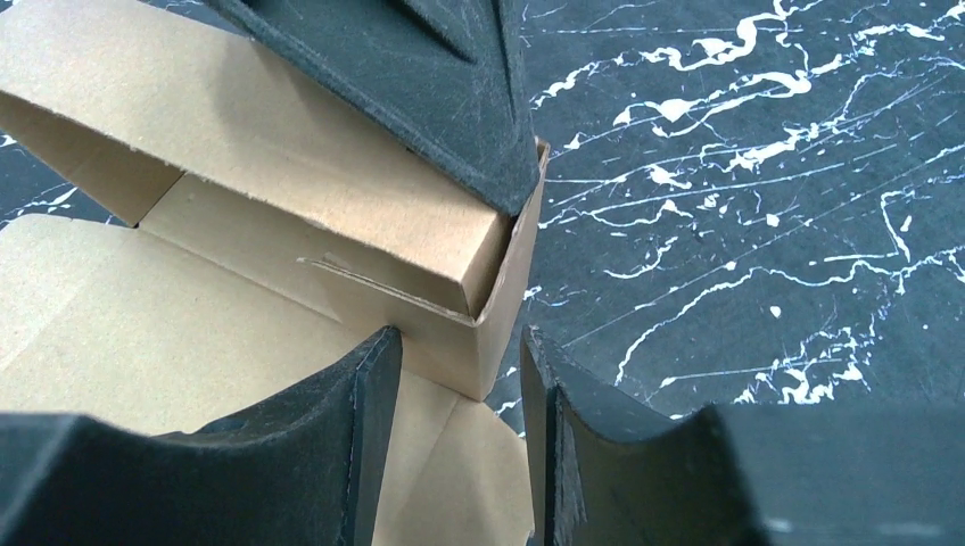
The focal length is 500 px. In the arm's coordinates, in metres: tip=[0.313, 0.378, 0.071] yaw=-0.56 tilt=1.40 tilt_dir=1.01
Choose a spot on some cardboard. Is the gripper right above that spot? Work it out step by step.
Cardboard: pixel (158, 108)
Spot straight below the gripper: (457, 336)
Gap right in the image ≈ -0.077 m
Gap up in the image ≈ 0.044 m
Image right, in the arm's axes = (cos(yaw), sin(yaw)) = (cos(-0.56), sin(-0.56)) = (0.847, -0.531)
Image up, in the arm's axes = (-sin(yaw), cos(yaw)) = (0.531, 0.847)
Move = gap right × image right + gap up × image up = -0.077 × (0.847, -0.531) + 0.044 × (0.531, 0.847) = (-0.042, 0.078) m
New position = tip + move = (0.313, 0.378) + (-0.042, 0.078) = (0.271, 0.456) m
Distance to move = √((-0.042)² + 0.078²) = 0.089 m
Lined up (within 0.02 m)? 0.089 ≥ 0.02, so no
